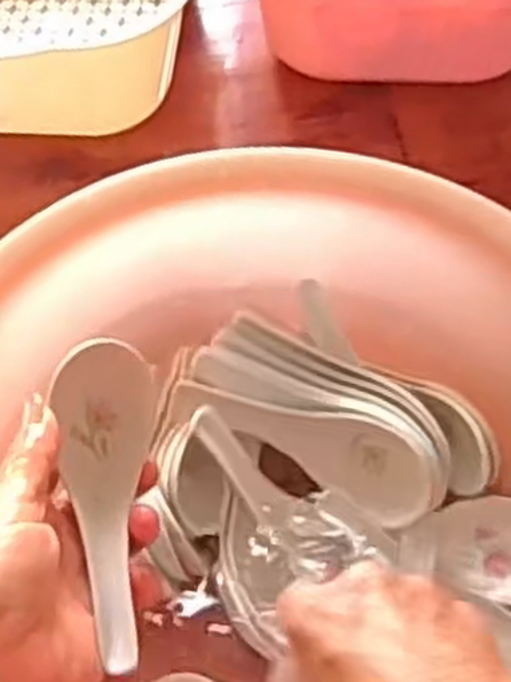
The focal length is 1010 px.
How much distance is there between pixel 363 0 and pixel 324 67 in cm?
5.4

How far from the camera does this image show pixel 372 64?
0.629 metres

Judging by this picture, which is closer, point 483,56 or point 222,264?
point 222,264

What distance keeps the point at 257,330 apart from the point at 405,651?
7.56 inches

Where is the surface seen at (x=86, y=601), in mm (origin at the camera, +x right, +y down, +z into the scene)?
(-65, 98, 390)

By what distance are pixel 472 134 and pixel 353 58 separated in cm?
9.1

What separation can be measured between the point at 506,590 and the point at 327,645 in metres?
0.134

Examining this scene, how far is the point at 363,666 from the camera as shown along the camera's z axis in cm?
35.7

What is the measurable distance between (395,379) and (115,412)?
0.158 m

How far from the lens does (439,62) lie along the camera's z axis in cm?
62.8

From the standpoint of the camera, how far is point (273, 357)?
0.498 meters

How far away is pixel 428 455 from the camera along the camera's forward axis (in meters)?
0.469

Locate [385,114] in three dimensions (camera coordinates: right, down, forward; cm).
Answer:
(8.4, -14.7, 65.5)

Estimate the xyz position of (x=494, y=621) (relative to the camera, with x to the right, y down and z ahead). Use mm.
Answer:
(102, 120, 459)

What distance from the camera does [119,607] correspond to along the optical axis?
0.392 metres

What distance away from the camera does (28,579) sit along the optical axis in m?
0.345

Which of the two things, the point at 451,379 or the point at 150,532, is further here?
the point at 451,379

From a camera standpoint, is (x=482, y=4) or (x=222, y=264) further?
(x=482, y=4)

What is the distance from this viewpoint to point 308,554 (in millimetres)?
467

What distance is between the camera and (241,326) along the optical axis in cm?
50.5

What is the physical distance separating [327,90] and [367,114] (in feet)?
0.101

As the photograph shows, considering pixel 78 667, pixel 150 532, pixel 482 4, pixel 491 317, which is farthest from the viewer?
pixel 482 4

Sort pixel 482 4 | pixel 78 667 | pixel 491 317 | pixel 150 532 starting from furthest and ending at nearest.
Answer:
pixel 482 4 > pixel 491 317 > pixel 150 532 > pixel 78 667
